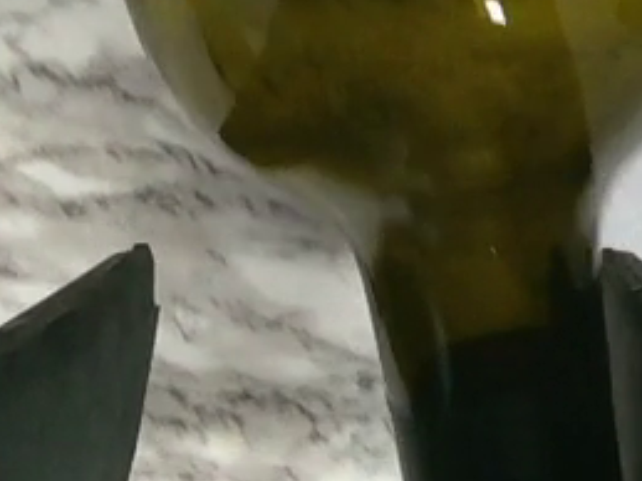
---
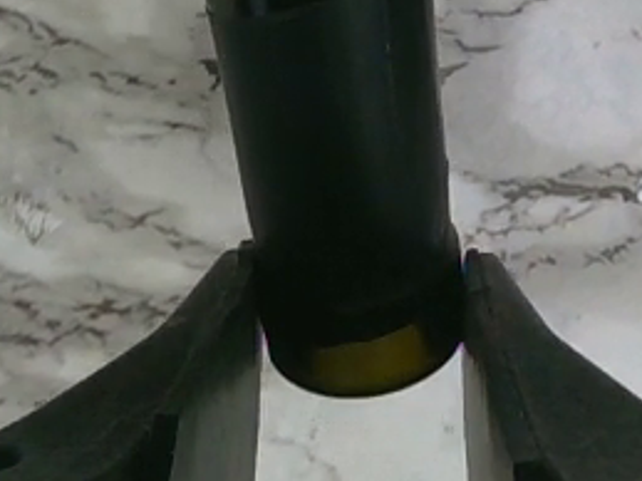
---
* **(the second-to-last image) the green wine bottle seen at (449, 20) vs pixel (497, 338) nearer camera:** The green wine bottle seen at (449, 20)
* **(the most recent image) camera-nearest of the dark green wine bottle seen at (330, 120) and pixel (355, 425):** The dark green wine bottle seen at (330, 120)
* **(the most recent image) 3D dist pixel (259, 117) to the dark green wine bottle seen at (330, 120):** 0.4 in
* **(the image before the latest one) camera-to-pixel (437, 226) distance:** 4.2 in
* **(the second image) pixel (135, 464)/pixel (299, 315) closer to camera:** Pixel (135, 464)
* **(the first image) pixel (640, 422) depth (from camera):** 4.8 in
